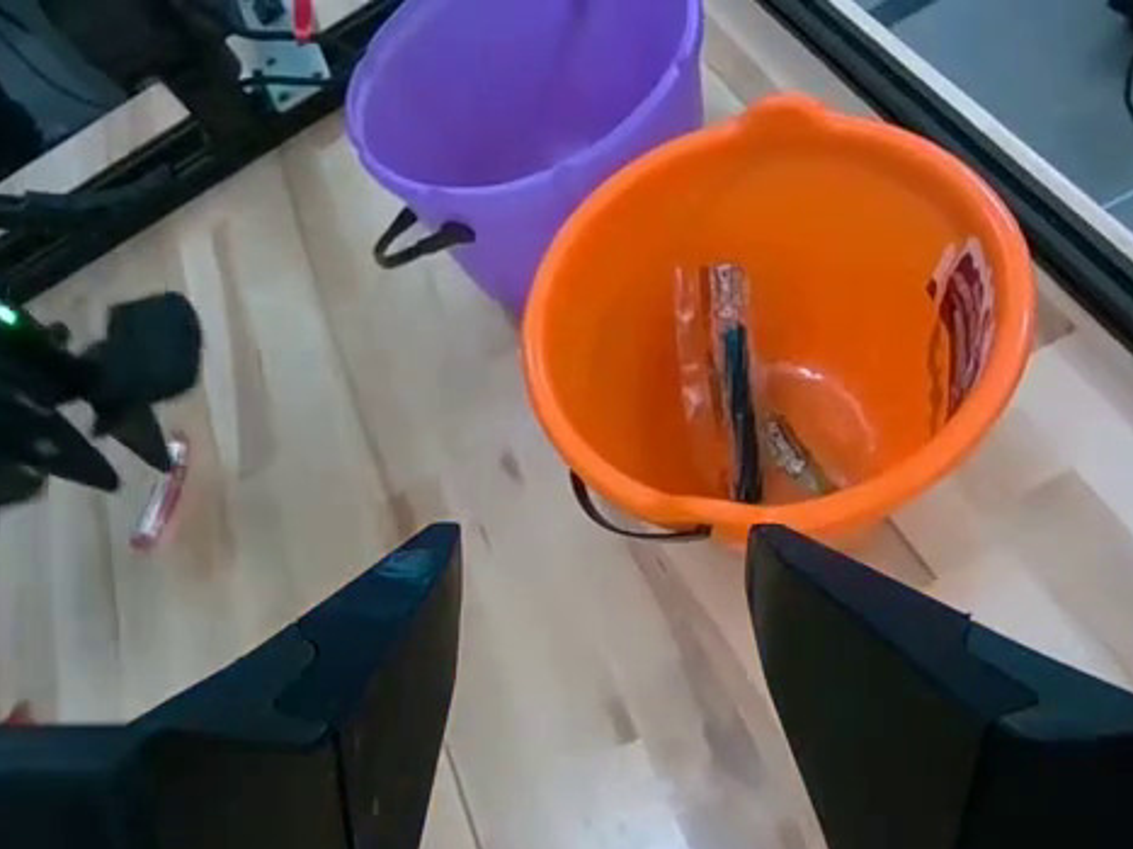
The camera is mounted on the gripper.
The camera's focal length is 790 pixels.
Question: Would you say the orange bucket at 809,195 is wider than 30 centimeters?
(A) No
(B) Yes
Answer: (A)

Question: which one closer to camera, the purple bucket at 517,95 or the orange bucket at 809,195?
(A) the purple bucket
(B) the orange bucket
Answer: (B)

